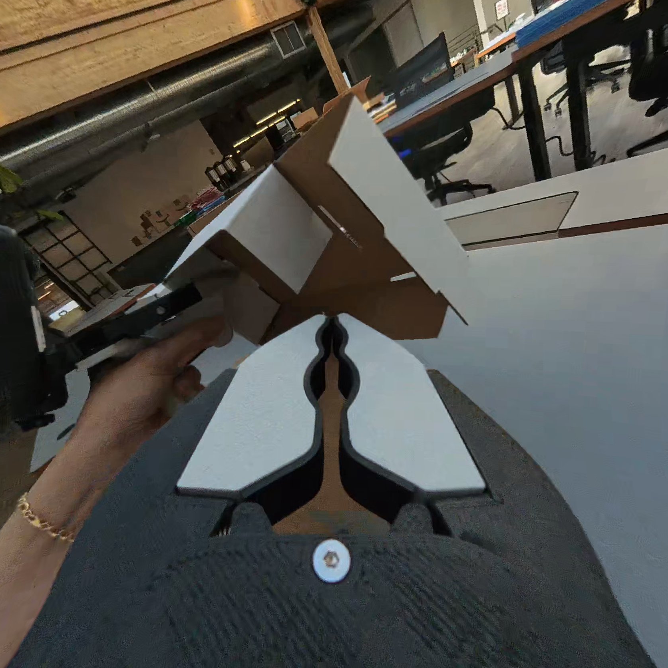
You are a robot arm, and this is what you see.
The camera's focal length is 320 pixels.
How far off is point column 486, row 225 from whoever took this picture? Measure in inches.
~18.1 in
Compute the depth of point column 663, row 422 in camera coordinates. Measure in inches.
~6.9 in
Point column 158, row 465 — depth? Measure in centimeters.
~6.8 cm
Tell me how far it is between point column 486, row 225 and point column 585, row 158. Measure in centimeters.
~164.1 cm
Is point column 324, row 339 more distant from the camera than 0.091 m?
yep
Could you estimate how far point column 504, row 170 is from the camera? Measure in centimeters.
~262.5 cm
